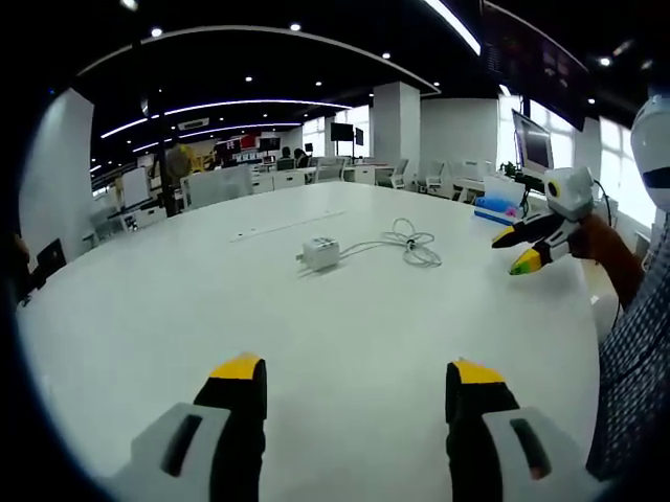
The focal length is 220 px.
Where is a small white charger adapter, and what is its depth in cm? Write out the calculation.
Position in the image: (319, 252)
Edges: (300, 254), (339, 254)
Span in pixels = 339 - 300 = 39 px
Physical span ~ 5.4 cm
Depth = focal length * physical span / span in pixels = 220 * 5.4 / 39 = 30.5 cm
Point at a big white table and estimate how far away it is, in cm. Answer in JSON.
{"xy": [345, 324], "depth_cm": 20.8}
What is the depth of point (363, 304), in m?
0.236
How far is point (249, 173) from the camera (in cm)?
136.8
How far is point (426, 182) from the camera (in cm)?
423.1
